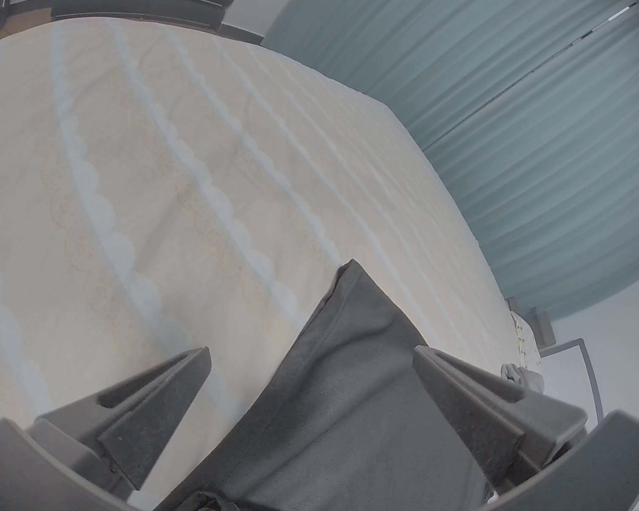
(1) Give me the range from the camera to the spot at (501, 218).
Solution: 120.6 centimeters.
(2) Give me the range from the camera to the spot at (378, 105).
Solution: 83.9 centimeters.
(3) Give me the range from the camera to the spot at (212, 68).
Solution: 21.1 centimeters.
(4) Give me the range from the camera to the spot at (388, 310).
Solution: 22.2 centimeters.
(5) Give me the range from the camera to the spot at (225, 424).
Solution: 10.1 centimeters.
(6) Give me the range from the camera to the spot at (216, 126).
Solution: 18.3 centimeters.
